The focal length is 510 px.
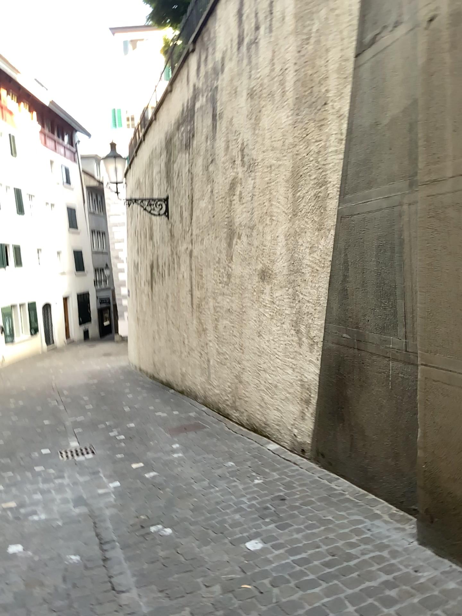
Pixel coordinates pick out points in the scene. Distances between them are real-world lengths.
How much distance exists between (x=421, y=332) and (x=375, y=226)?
781 mm

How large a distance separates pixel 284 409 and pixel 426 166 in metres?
2.88

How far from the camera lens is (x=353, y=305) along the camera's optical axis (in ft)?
11.3

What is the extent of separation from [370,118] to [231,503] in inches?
107

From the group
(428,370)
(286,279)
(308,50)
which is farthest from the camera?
(286,279)

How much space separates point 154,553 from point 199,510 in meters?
0.62

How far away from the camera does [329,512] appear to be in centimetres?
321

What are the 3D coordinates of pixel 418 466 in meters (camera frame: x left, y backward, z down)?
(-0.98, -2.66, 0.86)

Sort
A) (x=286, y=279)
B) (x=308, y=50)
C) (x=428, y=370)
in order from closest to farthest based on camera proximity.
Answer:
(x=428, y=370) < (x=308, y=50) < (x=286, y=279)

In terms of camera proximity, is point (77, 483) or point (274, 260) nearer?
point (77, 483)

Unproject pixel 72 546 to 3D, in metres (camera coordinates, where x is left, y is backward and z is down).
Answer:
(0.99, -3.22, 1.54)

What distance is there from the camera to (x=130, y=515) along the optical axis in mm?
3613

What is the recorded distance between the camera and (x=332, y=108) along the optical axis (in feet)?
12.1

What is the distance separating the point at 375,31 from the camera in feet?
9.86

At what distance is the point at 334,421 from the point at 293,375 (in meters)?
0.70

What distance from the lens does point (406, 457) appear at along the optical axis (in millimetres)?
3027

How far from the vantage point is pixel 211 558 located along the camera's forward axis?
2812 mm

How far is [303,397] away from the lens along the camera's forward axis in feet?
14.3

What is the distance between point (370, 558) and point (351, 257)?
5.93 ft

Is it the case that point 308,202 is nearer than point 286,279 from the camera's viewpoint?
Yes

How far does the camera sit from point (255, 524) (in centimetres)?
318

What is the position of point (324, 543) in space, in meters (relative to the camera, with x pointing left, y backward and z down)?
(-0.52, -2.81, 1.33)
